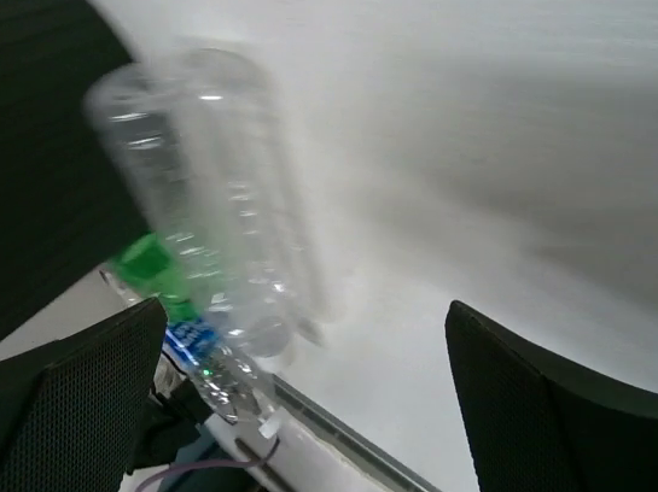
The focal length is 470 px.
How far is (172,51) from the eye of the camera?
0.261 m

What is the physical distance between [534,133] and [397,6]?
2.34 inches

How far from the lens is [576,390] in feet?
0.253

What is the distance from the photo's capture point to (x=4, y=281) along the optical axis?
0.257 metres

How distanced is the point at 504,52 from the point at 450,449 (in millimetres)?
263

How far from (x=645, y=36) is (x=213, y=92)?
20.4 centimetres

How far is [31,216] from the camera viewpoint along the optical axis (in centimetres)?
25.5

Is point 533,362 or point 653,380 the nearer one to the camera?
point 533,362

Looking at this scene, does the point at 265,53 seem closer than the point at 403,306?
Yes

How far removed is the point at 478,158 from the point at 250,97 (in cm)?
12.4

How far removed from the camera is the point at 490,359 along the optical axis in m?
0.106

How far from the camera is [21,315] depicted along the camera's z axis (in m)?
0.285

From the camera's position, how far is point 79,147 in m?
0.265

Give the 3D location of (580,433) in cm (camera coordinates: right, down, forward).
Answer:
(3.7, 2.8, 6.9)

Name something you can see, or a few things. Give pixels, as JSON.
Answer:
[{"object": "plain clear bottle", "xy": [216, 197]}]

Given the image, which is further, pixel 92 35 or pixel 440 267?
pixel 92 35

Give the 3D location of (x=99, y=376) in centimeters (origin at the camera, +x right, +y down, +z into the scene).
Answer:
(-5.2, 3.0, 10.5)

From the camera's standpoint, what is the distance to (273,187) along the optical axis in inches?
10.69
